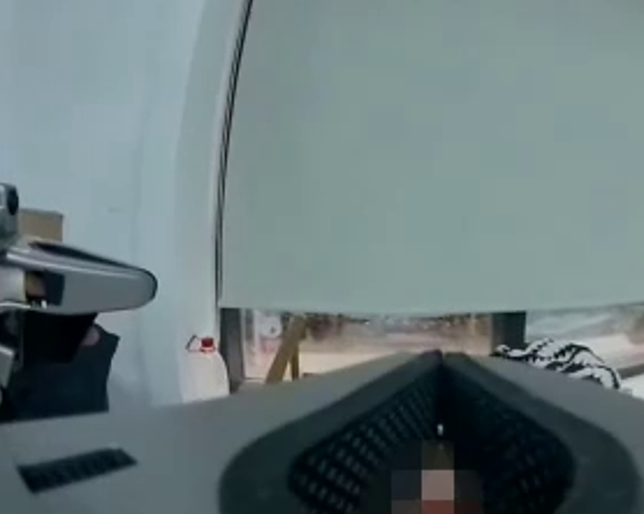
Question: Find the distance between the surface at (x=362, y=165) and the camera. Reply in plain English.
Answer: The depth is 95.2 cm.

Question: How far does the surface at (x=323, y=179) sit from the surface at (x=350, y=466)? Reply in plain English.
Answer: Around 92.8 cm.

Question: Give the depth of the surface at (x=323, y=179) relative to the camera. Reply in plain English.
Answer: 97.4 cm, roughly.

